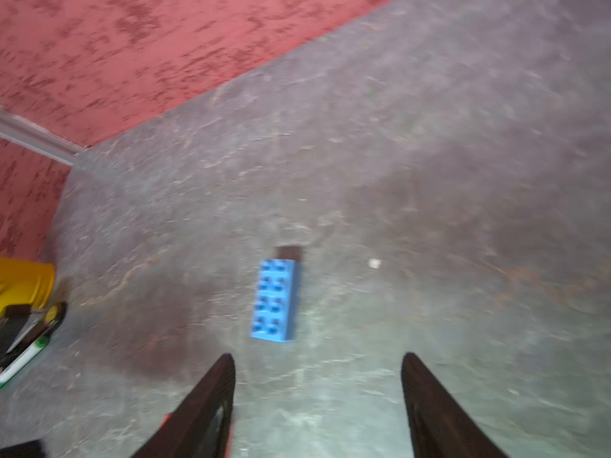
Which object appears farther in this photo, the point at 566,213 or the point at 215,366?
the point at 566,213

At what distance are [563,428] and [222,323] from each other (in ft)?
0.859

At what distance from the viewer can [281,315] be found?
0.216m

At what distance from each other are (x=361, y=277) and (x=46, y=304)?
0.544m

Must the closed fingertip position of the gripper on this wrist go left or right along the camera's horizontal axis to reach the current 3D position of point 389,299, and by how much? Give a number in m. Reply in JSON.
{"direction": "right", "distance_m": 0.060}

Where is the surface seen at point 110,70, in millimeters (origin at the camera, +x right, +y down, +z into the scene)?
(-304, -233, 414)

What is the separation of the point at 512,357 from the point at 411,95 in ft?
0.695

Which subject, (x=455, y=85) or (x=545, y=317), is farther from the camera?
(x=455, y=85)

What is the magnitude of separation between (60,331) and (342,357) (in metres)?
0.453

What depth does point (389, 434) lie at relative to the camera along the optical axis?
0.174 m

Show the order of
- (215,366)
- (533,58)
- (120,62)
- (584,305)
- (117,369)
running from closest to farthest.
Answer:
(215,366), (584,305), (533,58), (117,369), (120,62)

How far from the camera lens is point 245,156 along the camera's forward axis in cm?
32.5

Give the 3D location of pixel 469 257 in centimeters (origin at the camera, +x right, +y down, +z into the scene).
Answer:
(11.8, 1.9, 17.9)

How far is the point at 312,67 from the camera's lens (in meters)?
0.312

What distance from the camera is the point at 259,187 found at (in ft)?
0.979

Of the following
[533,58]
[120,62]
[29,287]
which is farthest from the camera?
[29,287]

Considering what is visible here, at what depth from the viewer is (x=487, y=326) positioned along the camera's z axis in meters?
0.163

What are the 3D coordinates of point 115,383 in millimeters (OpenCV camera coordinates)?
(-223, 170, 319)

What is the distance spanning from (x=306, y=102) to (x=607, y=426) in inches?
13.07

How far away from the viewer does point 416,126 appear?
0.226m

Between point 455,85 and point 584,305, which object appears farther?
point 455,85

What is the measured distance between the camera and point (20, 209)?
1.831 ft

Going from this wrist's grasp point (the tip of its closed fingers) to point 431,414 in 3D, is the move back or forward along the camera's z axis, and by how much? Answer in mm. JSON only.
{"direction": "back", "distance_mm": 26}

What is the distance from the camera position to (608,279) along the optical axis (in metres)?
0.142

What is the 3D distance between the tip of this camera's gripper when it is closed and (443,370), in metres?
0.120

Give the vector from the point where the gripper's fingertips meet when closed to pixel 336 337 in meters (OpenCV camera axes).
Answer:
(0.020, 0.033, 0.113)

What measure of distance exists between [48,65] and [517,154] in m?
0.633
